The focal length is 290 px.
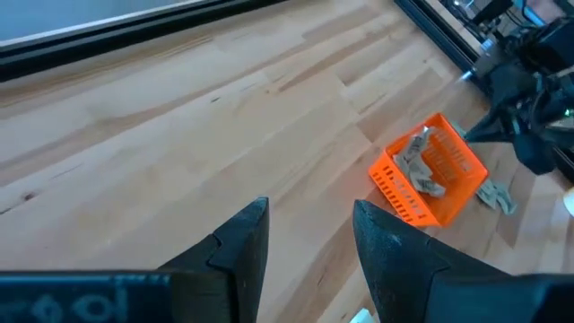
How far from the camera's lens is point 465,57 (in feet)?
2.07

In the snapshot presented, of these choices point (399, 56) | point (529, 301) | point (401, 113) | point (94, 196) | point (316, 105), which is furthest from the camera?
point (399, 56)

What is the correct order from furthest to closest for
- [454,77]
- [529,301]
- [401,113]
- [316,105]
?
[454,77]
[401,113]
[316,105]
[529,301]

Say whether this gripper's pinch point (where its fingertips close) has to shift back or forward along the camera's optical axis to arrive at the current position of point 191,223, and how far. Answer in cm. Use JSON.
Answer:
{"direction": "forward", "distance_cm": 16.9}

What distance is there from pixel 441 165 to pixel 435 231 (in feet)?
0.35

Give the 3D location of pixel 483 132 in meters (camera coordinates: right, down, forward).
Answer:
(0.318, -0.053, 0.470)

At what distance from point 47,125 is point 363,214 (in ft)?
1.00

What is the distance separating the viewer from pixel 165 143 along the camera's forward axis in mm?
303

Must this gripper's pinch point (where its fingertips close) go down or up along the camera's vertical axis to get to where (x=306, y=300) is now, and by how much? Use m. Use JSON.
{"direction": "down", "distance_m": 0.116}

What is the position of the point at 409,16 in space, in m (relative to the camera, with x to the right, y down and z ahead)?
(0.272, -0.335, 0.650)

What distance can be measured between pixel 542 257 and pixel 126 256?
589 millimetres

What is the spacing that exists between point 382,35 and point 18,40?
0.55 metres

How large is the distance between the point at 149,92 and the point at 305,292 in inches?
10.66

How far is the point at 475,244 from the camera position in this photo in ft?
1.36

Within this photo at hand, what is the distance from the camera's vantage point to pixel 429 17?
2.118 ft

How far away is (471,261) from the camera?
0.207ft

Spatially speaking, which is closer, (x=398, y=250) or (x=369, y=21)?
(x=398, y=250)

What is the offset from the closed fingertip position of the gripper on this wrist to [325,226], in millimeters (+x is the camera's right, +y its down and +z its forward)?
(31, 52, 224)

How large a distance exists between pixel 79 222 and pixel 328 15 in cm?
49.2

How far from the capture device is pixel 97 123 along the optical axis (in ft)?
0.93

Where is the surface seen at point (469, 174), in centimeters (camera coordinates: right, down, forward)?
(26.2, 1.4, 41.8)

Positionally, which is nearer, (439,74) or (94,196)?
(94,196)

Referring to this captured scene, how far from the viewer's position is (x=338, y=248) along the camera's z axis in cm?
32.9

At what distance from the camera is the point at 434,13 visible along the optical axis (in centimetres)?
66.2

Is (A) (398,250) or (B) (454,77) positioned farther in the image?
(B) (454,77)

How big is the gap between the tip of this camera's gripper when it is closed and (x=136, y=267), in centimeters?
20.7

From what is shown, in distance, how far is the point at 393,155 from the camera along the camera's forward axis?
1.346ft
